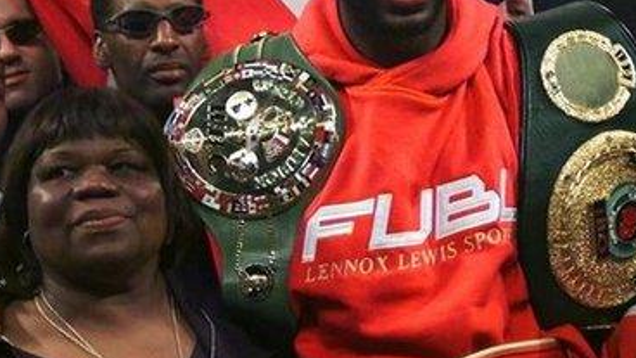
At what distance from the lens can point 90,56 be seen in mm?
2680

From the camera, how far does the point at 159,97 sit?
232 centimetres

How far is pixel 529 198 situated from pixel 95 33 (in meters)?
1.08

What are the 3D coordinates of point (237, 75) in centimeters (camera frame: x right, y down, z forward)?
(-10, -13, 169)

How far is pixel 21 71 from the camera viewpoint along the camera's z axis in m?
2.59

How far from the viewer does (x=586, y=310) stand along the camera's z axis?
1654 mm

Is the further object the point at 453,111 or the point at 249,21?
the point at 249,21

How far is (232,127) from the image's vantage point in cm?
166

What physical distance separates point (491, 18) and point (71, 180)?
1.80 feet

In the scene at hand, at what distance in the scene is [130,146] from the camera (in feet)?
5.32

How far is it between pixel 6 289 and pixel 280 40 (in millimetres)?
444

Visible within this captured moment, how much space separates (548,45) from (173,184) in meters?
0.48

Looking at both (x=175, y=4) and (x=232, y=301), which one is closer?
(x=232, y=301)

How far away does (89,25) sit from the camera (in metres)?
2.69

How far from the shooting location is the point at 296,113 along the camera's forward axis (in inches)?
64.9

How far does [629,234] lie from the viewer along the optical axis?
5.40ft

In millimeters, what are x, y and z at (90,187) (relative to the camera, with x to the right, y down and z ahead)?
(-254, 10, 1576)

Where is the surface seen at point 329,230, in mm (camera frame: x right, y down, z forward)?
(13, 59, 1588)

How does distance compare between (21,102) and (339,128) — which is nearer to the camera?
(339,128)

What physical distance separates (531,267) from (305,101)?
0.33m

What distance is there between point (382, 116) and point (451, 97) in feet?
0.29
